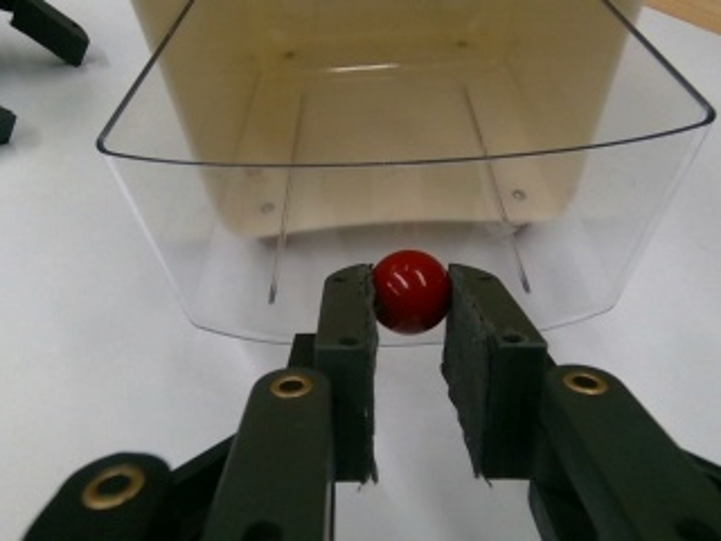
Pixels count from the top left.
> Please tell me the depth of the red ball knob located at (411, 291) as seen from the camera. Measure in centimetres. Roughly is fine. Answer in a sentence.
Relative to the camera, the red ball knob located at (411, 291) sits at a depth of 10 centimetres.
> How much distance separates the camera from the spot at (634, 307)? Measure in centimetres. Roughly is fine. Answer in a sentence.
The z-distance from the camera to the spot at (634, 307) is 17 centimetres.
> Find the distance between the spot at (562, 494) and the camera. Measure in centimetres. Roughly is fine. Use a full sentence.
The camera's distance to the spot at (562, 494) comes out to 7 centimetres.
